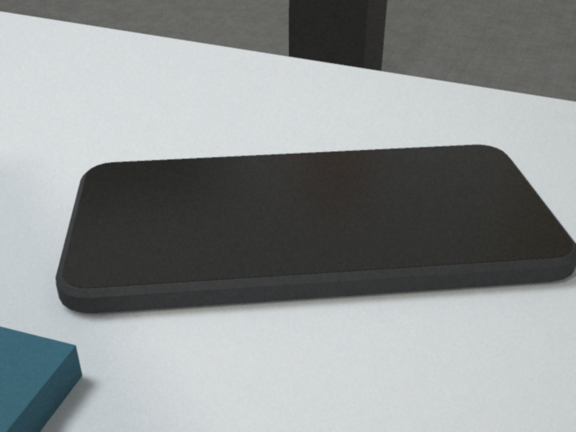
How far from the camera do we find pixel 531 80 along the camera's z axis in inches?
88.80

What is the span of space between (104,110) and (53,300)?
0.387 feet

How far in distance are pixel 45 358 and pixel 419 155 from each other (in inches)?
5.44

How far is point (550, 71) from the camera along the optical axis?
231.6 cm

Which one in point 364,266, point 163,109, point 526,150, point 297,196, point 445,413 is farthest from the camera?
point 163,109

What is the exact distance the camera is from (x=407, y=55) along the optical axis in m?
2.43

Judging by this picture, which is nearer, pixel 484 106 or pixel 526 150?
pixel 526 150

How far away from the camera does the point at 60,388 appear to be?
0.16 metres

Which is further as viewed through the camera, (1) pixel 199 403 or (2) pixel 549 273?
(2) pixel 549 273

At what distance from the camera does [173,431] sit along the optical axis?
0.502 ft

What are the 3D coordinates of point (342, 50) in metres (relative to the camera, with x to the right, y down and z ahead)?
(0.133, -0.405, 1.738)

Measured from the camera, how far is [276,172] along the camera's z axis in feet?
0.75

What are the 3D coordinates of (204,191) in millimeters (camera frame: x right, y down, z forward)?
(-26, -8, 220)

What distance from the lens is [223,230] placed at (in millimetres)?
202

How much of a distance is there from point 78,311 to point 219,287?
0.120 feet

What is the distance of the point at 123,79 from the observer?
1.027ft

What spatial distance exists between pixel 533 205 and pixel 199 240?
3.96 inches
